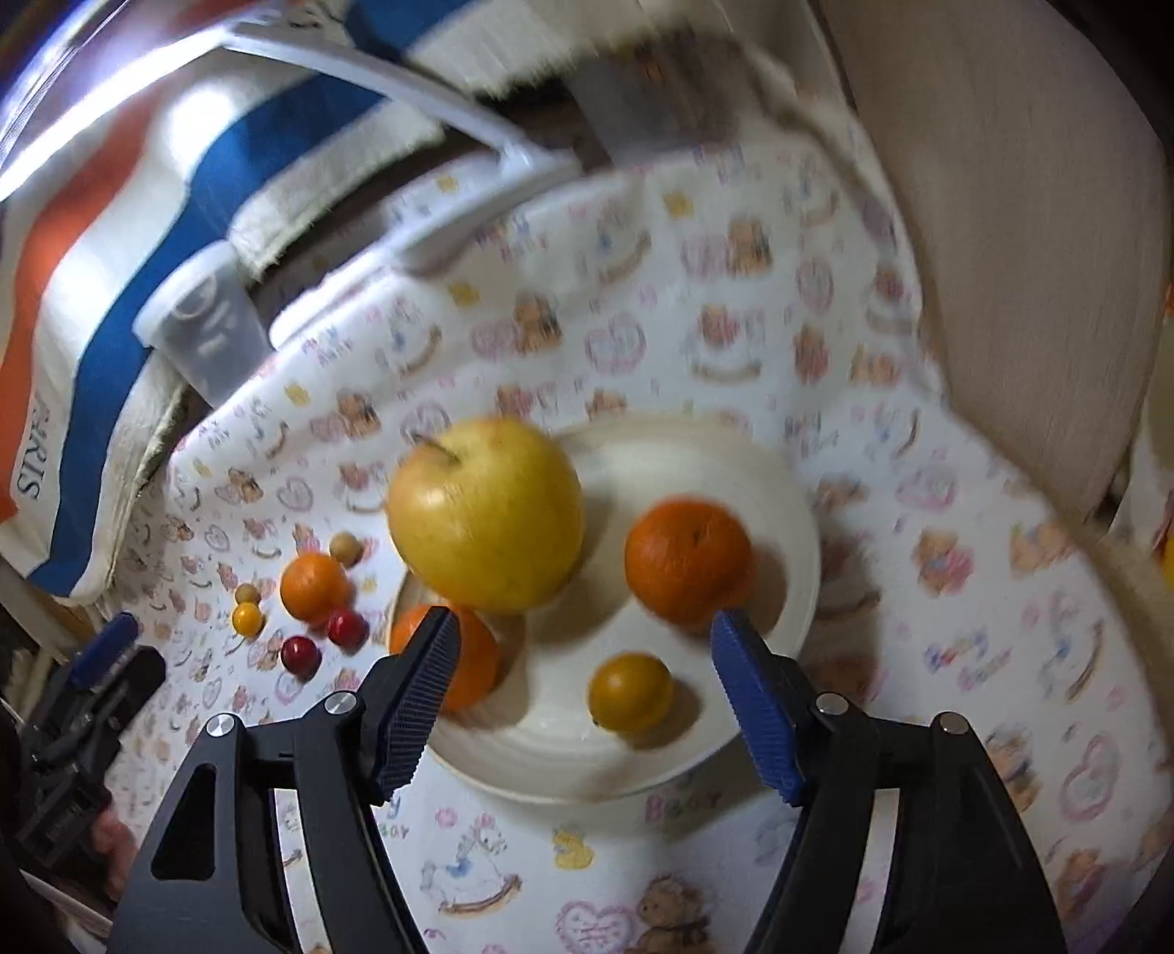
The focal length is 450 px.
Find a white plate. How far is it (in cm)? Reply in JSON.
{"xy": [532, 743], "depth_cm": 15.4}
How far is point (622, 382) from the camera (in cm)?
26.1
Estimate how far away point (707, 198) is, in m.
0.204
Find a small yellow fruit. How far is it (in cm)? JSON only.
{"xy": [629, 693], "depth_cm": 13.3}
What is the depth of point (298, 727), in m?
0.060
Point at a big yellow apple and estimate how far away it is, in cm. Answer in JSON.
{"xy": [483, 508], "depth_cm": 16.3}
